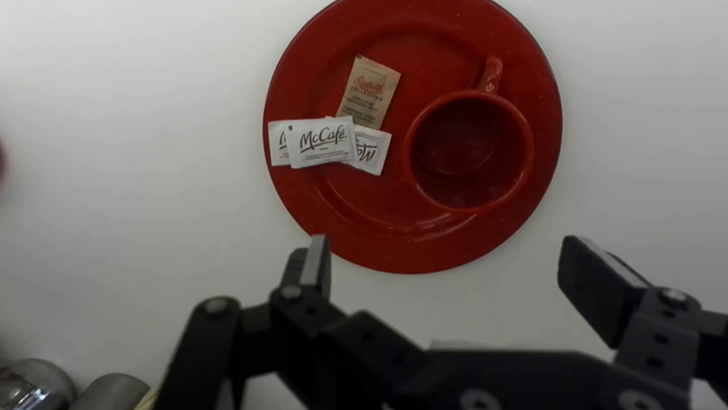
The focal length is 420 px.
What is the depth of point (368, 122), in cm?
38.7
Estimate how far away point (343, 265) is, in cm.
44.6
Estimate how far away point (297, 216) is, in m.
0.421
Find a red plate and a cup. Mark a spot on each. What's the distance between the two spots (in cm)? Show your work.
Red plate: pixel (430, 37), depth ≈ 34.9 cm
Cup: pixel (468, 138), depth ≈ 37.4 cm
Offset in the image plane ≈ 8.9 cm
Depth offset = 37.4 - 34.9 = 2.5 cm
Straight-line distance = √(offset in the image plane² + depth offset²) = √(8.9² + 2.5²) = 9.2 cm
